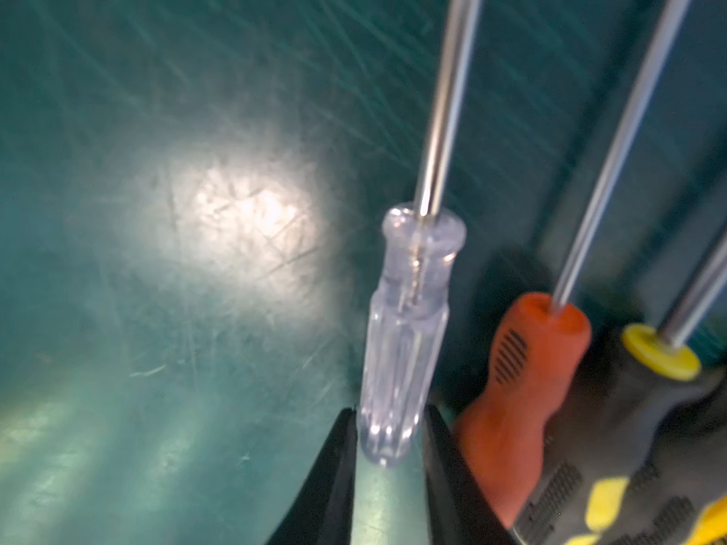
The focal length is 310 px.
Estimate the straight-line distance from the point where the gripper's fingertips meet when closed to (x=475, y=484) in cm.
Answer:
3.2

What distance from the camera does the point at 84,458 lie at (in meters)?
0.130

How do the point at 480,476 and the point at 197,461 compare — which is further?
the point at 197,461

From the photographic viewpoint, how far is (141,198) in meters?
0.064

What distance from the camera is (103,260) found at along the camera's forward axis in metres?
0.074

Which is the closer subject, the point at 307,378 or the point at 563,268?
the point at 563,268

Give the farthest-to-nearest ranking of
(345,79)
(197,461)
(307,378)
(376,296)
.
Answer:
(197,461)
(307,378)
(376,296)
(345,79)

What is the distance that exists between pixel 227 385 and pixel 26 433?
0.292ft

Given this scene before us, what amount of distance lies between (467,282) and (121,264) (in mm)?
81

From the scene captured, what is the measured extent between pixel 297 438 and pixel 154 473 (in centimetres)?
7.0

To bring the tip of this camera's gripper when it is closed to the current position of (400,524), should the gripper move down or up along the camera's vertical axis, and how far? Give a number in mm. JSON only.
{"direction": "down", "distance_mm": 66}

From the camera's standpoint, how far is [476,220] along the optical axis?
61 millimetres

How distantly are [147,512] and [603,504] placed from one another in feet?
0.631

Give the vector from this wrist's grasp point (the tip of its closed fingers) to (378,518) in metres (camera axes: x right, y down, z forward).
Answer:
(-0.003, 0.060, 0.053)

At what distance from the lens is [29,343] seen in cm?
9.3

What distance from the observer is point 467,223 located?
6.2 cm

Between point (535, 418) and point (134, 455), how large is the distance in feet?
0.476

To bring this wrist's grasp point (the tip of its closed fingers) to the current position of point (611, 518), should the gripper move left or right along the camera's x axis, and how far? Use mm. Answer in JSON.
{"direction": "right", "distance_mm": 56}

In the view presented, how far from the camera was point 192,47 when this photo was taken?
49 millimetres

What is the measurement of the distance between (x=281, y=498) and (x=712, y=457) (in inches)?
5.89

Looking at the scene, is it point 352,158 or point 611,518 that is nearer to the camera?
point 352,158

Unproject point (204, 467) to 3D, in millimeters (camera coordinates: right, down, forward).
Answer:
(-63, 73, 128)

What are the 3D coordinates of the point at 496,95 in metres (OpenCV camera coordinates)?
(0.022, -0.027, 0.049)

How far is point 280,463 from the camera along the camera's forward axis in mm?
122

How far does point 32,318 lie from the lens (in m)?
0.087

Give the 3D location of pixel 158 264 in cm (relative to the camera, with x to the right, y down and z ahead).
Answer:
(-4.7, -0.2, 7.3)

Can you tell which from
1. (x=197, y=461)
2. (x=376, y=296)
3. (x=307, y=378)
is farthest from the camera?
(x=197, y=461)
